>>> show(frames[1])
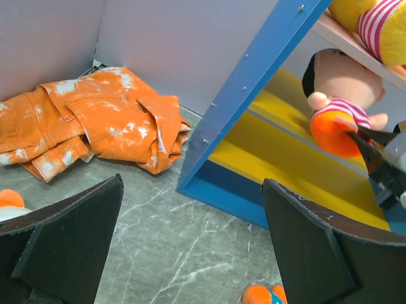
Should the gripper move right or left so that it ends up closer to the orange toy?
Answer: right
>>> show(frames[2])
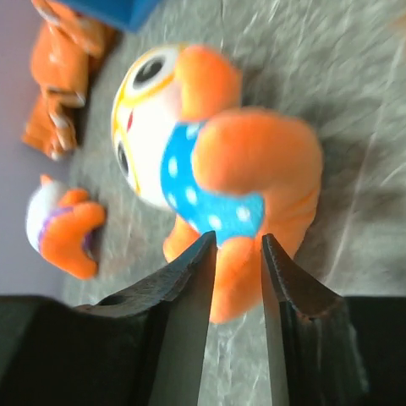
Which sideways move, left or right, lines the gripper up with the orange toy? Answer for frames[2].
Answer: left
